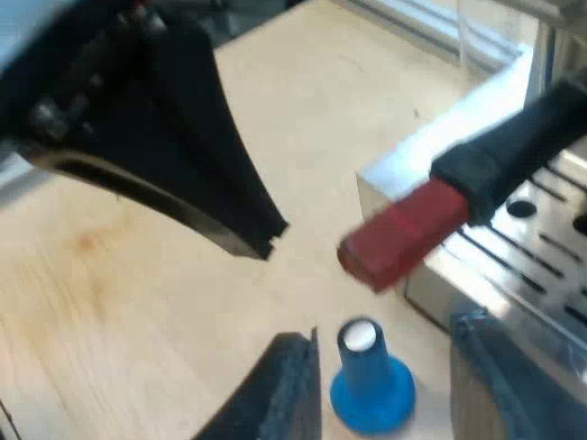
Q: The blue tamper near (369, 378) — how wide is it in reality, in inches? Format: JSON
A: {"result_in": 1.8}
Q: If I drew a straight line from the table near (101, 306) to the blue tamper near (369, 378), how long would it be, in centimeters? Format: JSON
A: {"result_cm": 21.9}
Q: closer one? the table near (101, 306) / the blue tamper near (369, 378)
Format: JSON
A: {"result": "blue tamper"}
